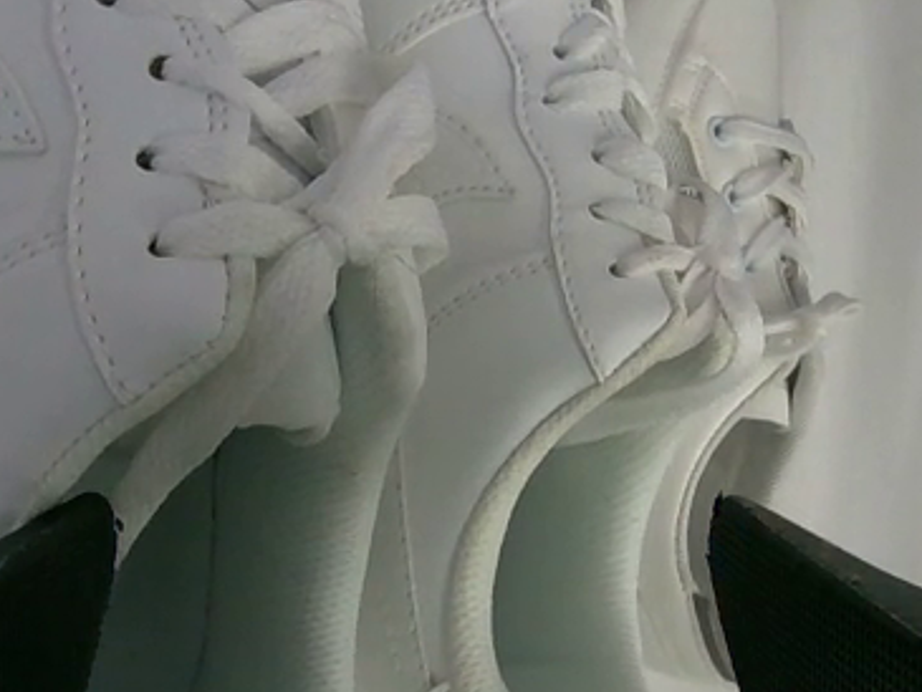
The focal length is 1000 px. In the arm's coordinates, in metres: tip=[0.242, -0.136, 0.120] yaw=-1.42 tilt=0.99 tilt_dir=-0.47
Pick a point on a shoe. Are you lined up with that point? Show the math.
Shoe: at (92, 140)
Spot straight below the gripper: (339, 507)
Gap right in the image ~ -0.039 m
Gap up in the image ~ 0.055 m
Image right, in the arm's axes = (cos(yaw), sin(yaw)) = (cos(-1.42), sin(-1.42)) = (0.150, -0.989)
Image up, in the arm's axes = (-sin(yaw), cos(yaw)) = (0.989, 0.150)
Move = gap right * image right + gap up * image up = -0.039 * (0.150, -0.989) + 0.055 * (0.989, 0.150) = (0.049, 0.047) m
New position = tip + move = (0.242, -0.136) + (0.049, 0.047) = (0.291, -0.089) m
Distance to move = sqrt(0.049**2 + 0.047**2) = 0.068 m
Lined up (within 0.02 m)? 0.068 >= 0.02, so no
